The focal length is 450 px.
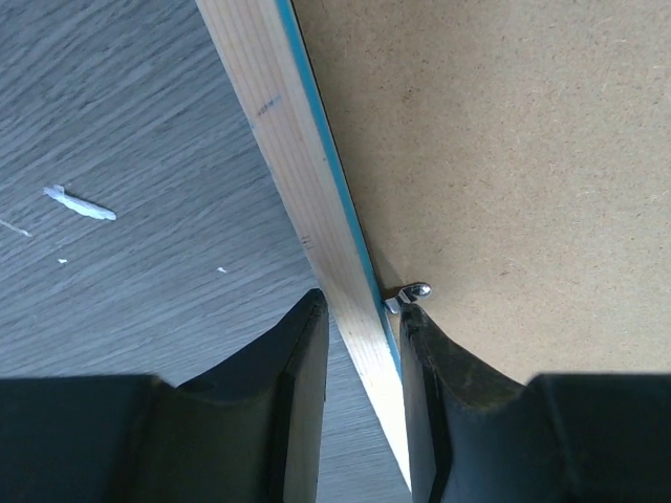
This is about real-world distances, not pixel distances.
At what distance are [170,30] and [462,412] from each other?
103 mm

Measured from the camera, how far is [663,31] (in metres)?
0.09

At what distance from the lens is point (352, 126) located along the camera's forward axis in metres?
0.12

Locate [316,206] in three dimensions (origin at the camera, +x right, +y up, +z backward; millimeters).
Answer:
(-5, 13, -129)

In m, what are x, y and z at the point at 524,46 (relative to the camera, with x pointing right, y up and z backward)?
(0.042, 0.045, -0.097)

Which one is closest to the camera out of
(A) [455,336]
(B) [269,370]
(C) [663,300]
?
(B) [269,370]

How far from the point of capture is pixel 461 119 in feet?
0.37

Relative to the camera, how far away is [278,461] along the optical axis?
0.221ft

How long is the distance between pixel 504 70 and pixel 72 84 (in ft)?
0.35

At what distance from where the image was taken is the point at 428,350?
96mm

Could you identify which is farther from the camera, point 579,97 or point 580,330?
point 580,330

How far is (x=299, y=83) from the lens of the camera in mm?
105

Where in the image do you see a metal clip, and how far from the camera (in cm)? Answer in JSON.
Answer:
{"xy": [412, 291], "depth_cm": 15.7}

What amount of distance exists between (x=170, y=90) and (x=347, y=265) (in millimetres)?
69

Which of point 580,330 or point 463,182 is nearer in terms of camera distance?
point 463,182

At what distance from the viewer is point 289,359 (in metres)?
0.09

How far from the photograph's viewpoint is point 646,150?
4.27 inches

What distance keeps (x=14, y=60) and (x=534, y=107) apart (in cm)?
12.7
